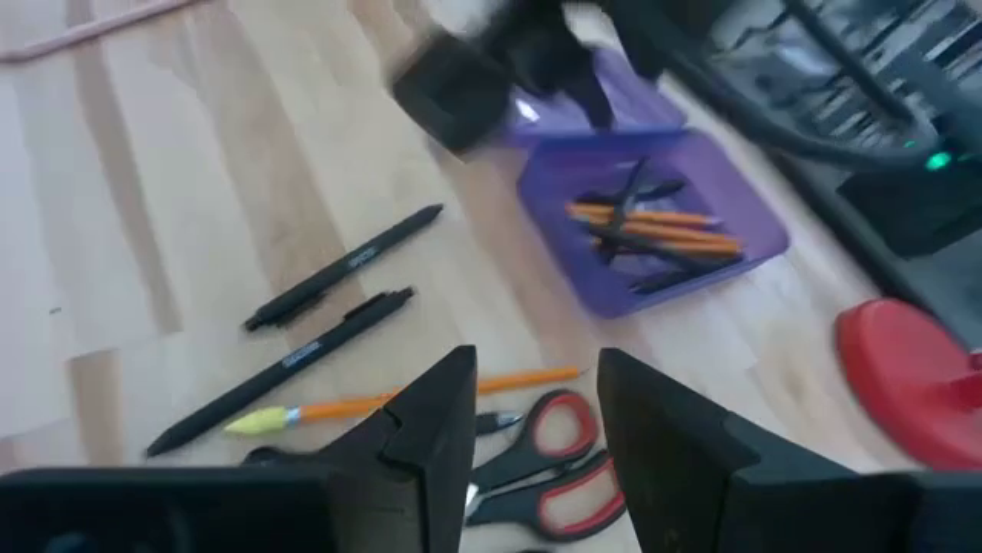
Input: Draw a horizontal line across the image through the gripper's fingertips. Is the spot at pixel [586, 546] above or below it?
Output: Below.
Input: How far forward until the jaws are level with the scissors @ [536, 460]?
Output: 0.114 m.
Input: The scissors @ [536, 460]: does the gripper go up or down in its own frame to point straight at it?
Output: Down.
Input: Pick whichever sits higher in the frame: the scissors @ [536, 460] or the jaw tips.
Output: The jaw tips.
